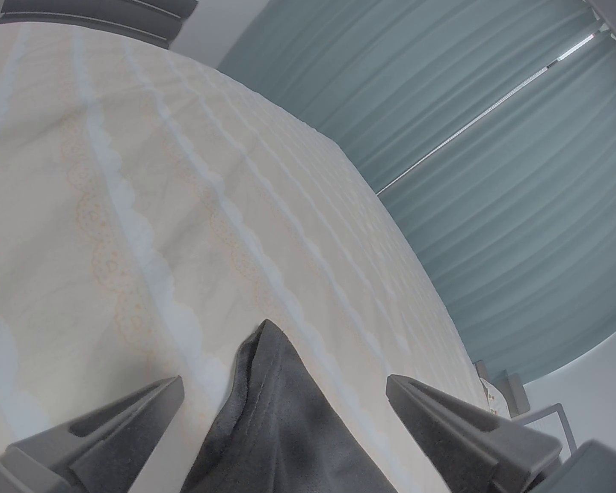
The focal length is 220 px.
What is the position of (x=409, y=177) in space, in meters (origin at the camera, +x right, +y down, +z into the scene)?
(0.586, -0.403, 1.224)

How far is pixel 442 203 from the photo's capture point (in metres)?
1.18

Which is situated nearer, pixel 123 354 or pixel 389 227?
pixel 123 354

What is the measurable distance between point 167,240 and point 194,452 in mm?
106

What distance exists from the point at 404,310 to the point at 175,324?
367 millimetres

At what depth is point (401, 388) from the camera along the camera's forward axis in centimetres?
7.7

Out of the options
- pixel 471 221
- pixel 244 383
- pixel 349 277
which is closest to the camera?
pixel 244 383

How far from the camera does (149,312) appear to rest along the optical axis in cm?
8.1

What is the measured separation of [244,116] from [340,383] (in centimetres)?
38.2

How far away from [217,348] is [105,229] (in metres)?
0.08

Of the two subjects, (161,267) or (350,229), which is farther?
(350,229)

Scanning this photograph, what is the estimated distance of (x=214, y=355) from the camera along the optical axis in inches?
3.67

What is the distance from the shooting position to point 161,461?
0.05 metres

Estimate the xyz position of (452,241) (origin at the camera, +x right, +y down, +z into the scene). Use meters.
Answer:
(0.837, -0.045, 1.181)

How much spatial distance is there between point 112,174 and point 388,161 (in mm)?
1371

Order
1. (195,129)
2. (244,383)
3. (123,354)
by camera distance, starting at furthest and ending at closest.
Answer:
(195,129) → (244,383) → (123,354)

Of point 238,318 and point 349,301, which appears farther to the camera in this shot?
point 349,301

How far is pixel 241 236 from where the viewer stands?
0.516ft

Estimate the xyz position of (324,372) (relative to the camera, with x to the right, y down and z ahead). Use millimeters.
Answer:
(14, 88, 142)

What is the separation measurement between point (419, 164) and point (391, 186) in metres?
0.21

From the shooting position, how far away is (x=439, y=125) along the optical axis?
43.35 inches

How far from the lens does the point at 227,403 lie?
0.08 m

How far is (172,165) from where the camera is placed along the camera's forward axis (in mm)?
145
